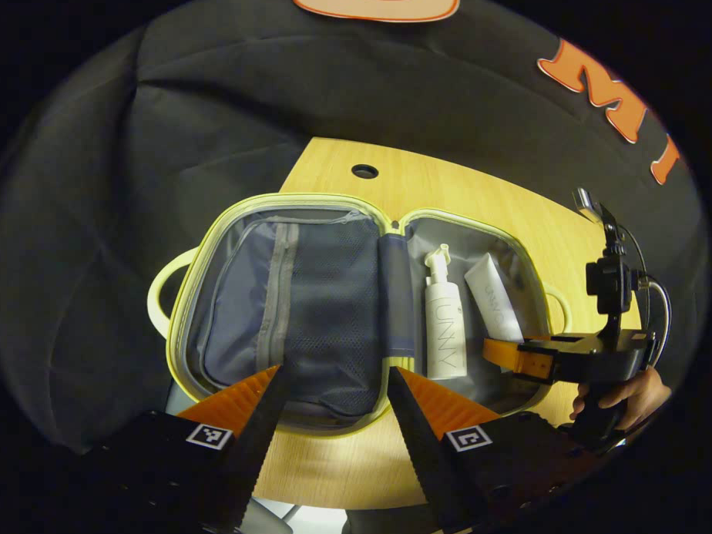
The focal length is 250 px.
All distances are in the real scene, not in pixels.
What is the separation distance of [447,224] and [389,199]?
0.146 metres

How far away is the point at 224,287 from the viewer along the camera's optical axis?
263 mm

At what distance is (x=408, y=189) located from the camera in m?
0.470

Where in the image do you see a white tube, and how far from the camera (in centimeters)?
(495, 294), 29.0 centimeters

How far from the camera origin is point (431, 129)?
449mm

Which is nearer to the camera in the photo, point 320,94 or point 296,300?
point 296,300

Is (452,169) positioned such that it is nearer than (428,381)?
No

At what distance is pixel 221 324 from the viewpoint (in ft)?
0.776

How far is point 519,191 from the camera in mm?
559

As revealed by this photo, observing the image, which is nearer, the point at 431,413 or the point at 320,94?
the point at 431,413

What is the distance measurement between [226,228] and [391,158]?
419 mm

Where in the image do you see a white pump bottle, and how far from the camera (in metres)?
(445, 330), 0.270 metres

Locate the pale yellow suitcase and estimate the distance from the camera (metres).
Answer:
[197, 299], 0.232 metres

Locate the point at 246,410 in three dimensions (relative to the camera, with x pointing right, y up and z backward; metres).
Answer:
(-0.049, -0.075, -0.086)

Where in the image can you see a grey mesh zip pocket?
[310, 299]

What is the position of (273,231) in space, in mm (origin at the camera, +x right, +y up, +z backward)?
(-115, 57, -325)

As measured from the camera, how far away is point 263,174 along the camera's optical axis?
572mm

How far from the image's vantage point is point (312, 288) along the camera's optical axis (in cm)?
28.0

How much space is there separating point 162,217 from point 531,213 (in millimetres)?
960

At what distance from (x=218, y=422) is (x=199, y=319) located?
0.196 meters

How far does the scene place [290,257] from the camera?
0.994ft
